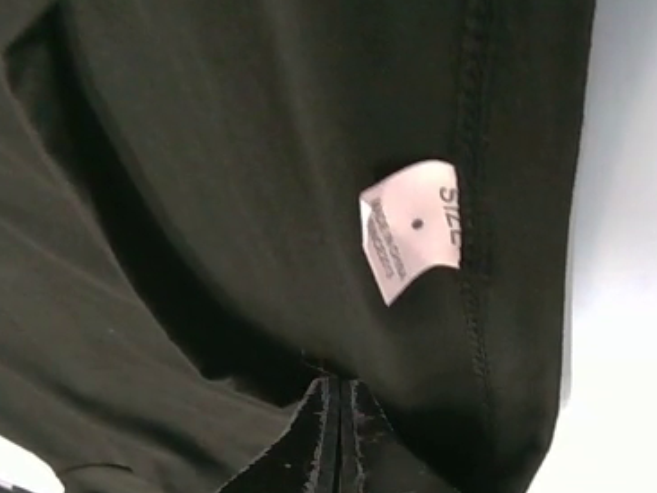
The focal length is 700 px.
What's the camera depth reading for the white size tag at (x=413, y=230)?
A. 25.3 centimetres
B. 47.0 centimetres
C. 87.1 centimetres
D. 13.7 centimetres
Answer: D
depth of the spot at pixel (x=469, y=210)
A. 6.4 centimetres
B. 12.8 centimetres
Answer: B
If I drew a straight line from the spot at pixel (x=99, y=477) to the white size tag at (x=413, y=230), how long would it be?
A. 27.2 centimetres
B. 13.6 centimetres
C. 54.5 centimetres
Answer: A
What is the depth value of the spot at pixel (x=483, y=183)?
A. 6.3 centimetres
B. 12.3 centimetres
Answer: B
